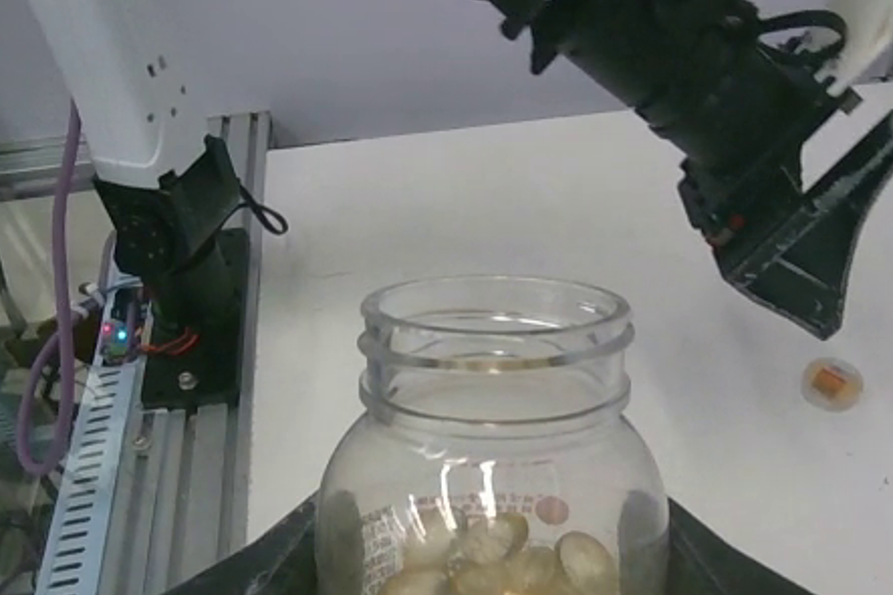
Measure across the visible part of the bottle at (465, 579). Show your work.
Real size ≈ 4.8 cm
Endpoints: (319, 579), (664, 579)
Apparent size = 664 − 319 = 345 px
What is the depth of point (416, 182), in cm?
74.1
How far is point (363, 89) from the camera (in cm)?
83.4
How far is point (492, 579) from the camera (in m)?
0.094
